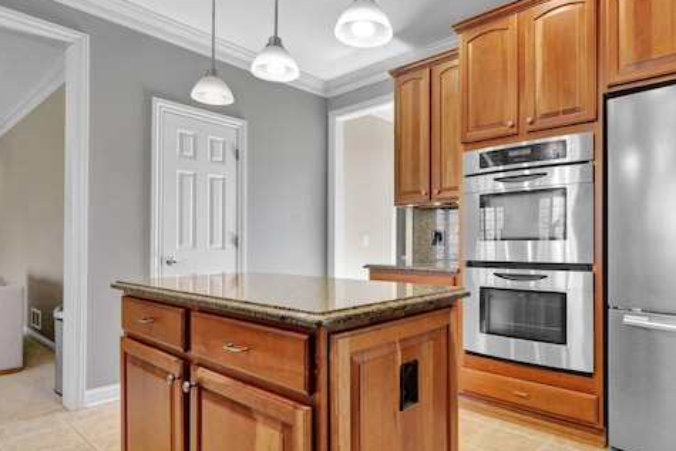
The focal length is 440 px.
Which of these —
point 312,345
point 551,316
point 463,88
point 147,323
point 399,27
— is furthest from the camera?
point 399,27

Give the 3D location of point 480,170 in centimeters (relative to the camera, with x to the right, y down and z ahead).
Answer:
(90, -35, 268)

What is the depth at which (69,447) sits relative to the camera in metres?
2.49

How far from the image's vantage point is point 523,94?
8.19 ft

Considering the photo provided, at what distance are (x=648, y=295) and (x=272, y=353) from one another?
71.8 inches

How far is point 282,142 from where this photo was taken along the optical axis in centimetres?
439

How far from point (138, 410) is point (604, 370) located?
2178 mm

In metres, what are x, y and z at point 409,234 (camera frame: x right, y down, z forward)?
(0.66, 0.08, 3.96)

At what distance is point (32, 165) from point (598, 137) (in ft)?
18.9

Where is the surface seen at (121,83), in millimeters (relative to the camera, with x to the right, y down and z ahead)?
(-1533, -1017, 3347)

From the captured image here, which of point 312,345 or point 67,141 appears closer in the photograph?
point 312,345

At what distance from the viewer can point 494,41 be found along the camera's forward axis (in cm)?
264

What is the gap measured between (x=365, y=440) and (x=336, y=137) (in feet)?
12.9

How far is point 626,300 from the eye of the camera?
201cm

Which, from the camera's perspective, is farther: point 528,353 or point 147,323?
point 528,353

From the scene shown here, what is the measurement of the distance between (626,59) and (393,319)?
1.89 m

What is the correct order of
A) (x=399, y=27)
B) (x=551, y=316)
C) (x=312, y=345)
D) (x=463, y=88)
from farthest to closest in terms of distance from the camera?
(x=399, y=27) → (x=463, y=88) → (x=551, y=316) → (x=312, y=345)

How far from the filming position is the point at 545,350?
232 centimetres

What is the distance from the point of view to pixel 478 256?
104 inches

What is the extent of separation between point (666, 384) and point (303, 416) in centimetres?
179

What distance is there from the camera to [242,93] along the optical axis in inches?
161

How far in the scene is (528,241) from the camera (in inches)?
95.4

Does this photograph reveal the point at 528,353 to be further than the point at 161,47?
No
